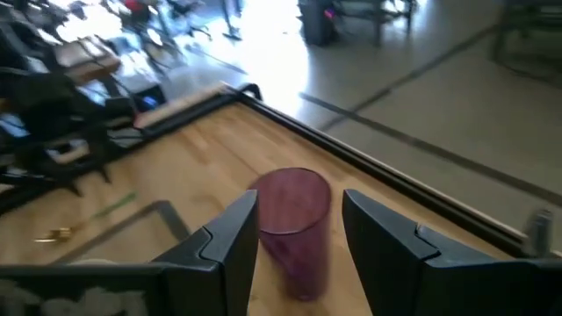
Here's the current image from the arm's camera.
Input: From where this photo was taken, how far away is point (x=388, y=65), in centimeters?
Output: 279.9 centimeters
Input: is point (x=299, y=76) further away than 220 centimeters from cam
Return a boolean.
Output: true
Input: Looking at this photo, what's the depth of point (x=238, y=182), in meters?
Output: 0.550 meters
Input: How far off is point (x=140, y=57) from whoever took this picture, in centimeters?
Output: 370.9 centimeters
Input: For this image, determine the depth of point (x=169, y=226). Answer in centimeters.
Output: 49.2 centimeters
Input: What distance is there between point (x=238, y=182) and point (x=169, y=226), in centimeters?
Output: 14.5 centimeters
